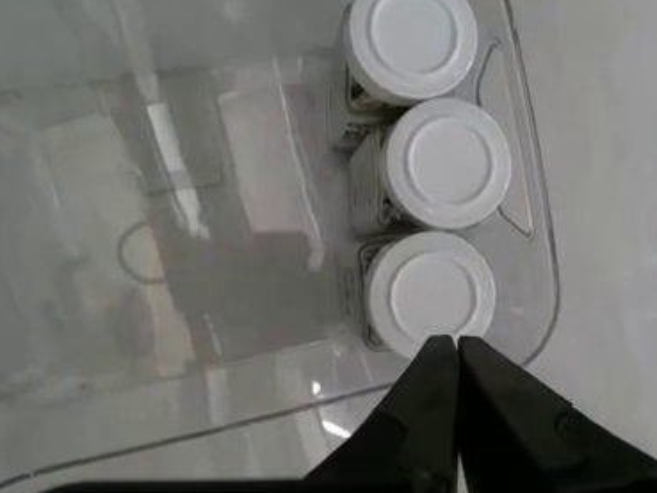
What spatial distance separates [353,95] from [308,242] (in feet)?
0.344

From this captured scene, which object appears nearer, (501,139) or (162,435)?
(501,139)

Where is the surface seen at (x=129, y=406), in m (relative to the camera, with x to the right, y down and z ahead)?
(-0.096, 0.078, 0.292)

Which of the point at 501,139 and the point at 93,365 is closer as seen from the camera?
the point at 501,139

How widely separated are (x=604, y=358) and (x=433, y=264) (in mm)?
185

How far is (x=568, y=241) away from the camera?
0.312 meters

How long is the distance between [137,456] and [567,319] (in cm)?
23.6

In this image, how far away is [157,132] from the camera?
0.296 metres

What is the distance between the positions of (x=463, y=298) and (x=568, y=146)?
0.562ft

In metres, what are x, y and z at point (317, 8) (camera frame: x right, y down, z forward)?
(-0.004, -0.123, 0.304)

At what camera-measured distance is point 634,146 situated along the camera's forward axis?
317 millimetres

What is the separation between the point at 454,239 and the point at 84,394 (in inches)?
7.96

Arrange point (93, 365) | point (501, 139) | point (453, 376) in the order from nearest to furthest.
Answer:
point (453, 376)
point (501, 139)
point (93, 365)

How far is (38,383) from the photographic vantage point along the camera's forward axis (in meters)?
0.289

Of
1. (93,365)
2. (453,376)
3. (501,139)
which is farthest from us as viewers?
(93,365)

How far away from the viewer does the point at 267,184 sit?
299mm

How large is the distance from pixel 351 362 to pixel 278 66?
157 mm

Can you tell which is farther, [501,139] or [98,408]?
[98,408]

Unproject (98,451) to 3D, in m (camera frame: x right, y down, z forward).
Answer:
(-0.110, 0.099, 0.291)

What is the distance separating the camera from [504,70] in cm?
31.2

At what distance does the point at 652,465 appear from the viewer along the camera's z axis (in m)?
0.056

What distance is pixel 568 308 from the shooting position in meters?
0.311

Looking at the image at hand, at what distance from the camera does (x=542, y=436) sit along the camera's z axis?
62 millimetres
